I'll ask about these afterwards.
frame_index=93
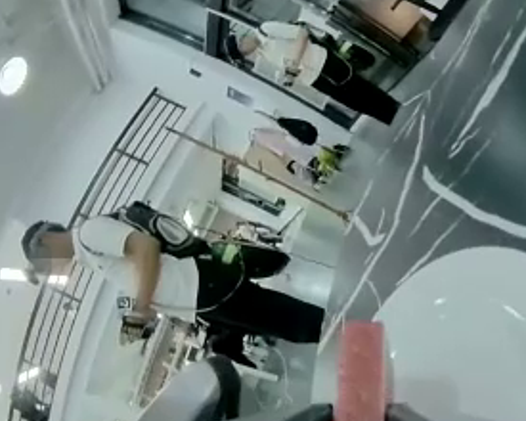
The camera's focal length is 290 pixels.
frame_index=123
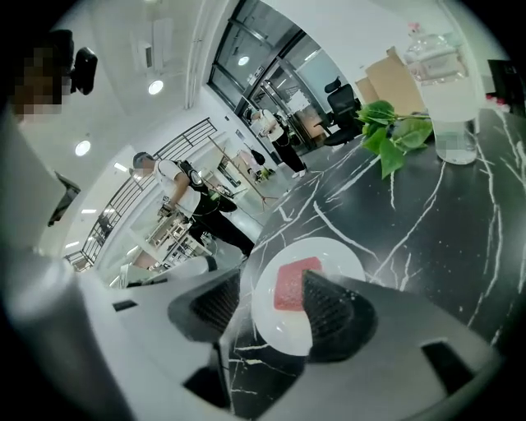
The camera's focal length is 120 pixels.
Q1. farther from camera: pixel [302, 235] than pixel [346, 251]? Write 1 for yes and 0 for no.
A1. 1

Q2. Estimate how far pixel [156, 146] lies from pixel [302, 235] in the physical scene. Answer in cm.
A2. 538 centimeters

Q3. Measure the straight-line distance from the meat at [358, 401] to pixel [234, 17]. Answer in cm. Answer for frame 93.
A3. 441 centimeters

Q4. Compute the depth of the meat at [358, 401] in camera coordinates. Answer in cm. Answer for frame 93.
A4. 8 centimeters

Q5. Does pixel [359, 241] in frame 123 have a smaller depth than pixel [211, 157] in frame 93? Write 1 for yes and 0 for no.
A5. 1

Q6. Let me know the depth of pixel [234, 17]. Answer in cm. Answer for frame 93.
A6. 364 centimeters

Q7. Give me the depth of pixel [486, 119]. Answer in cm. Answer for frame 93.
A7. 15 centimeters

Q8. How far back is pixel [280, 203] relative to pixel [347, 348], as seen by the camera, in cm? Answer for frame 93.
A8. 476 centimeters

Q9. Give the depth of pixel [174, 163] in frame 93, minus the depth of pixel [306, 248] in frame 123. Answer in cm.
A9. 465 centimeters

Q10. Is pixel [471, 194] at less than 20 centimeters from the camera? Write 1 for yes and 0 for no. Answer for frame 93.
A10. 1

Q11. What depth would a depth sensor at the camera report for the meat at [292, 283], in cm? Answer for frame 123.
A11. 14 centimeters

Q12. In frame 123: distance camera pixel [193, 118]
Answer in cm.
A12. 367 centimeters

